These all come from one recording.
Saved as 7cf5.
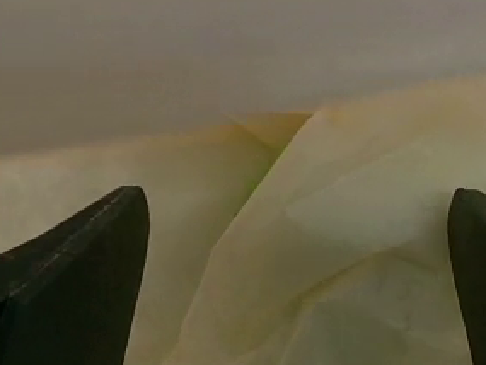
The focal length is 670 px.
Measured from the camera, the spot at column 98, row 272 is 11.9 cm away.
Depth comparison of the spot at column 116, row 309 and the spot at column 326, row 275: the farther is the spot at column 326, row 275.
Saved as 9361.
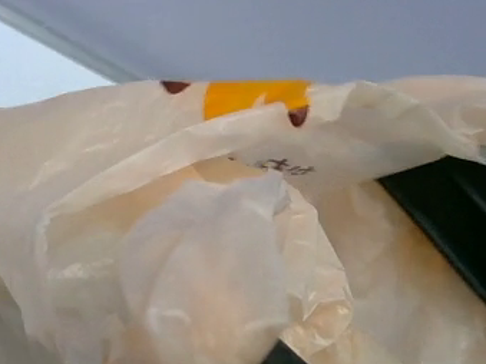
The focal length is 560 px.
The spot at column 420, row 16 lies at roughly 63.9 cm from the camera.
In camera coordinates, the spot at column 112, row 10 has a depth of 60.8 cm.
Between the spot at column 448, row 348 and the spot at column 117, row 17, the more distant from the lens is the spot at column 117, row 17.
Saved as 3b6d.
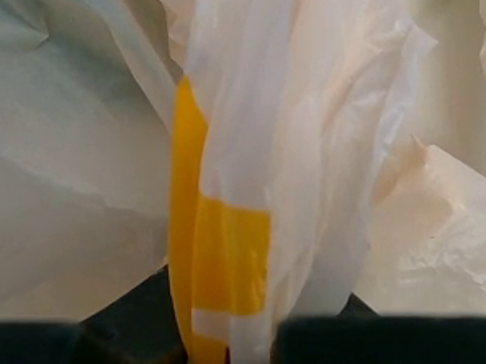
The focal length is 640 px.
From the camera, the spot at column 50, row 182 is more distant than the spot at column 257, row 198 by 11.6 cm.
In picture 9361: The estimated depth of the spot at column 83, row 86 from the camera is 64.1 cm.
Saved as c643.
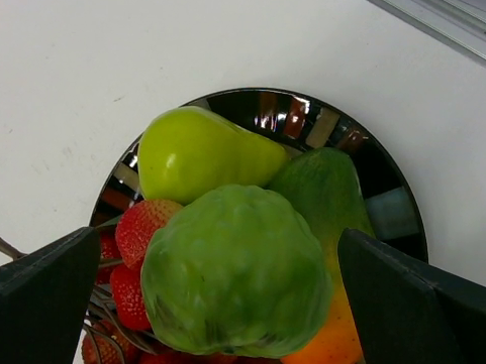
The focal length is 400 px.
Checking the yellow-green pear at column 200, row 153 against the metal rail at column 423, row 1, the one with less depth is the yellow-green pear.
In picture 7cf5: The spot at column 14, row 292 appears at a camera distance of 9.1 cm.
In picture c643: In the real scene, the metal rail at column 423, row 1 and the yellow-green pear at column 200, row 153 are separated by 19.5 cm, point to point.
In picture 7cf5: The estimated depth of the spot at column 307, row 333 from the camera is 16.3 cm.
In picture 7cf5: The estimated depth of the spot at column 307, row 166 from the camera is 16.6 cm.
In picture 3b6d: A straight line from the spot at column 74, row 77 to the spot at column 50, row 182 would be 3.5 cm long.
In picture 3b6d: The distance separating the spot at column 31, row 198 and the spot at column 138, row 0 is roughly 6.8 cm.
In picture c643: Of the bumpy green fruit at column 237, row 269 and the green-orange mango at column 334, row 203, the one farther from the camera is the green-orange mango.
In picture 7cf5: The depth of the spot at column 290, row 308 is 16.4 cm.
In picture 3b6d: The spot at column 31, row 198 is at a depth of 19.7 cm.
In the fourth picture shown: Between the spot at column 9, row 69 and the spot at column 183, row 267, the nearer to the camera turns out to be the spot at column 183, row 267.
